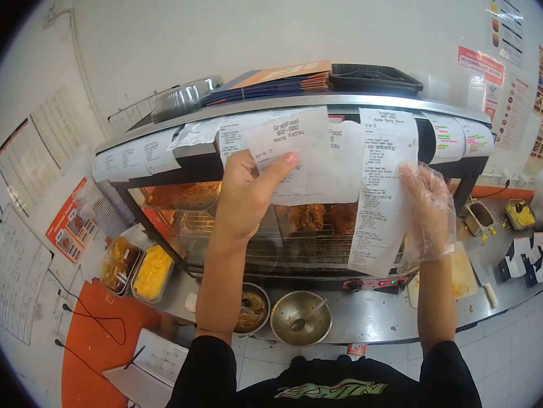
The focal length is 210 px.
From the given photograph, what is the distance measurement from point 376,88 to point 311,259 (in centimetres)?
54.5

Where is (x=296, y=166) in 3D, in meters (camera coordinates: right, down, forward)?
(0.026, -0.039, 0.216)

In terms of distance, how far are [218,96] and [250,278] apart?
615mm

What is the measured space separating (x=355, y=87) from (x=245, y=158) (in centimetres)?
23.3

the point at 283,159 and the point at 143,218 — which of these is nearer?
the point at 283,159

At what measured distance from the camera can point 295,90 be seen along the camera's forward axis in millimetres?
288

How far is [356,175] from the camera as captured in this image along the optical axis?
0.650 ft

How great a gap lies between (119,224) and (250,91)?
1.173 meters

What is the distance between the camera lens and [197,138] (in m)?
0.273

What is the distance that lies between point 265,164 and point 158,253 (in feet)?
2.953

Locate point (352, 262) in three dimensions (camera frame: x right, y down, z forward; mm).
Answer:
(139, 102, 331)

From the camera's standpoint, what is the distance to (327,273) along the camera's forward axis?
632 mm

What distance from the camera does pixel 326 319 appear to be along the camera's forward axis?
24.37 inches

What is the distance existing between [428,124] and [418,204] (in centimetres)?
12.6

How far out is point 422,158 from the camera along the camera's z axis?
240mm

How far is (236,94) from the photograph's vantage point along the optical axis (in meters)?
0.311

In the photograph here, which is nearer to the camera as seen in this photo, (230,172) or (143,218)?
(230,172)

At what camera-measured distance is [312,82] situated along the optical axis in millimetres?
275

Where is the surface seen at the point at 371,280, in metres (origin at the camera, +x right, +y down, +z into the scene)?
(0.332, 0.258, 0.613)

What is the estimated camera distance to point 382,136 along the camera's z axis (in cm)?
22.1
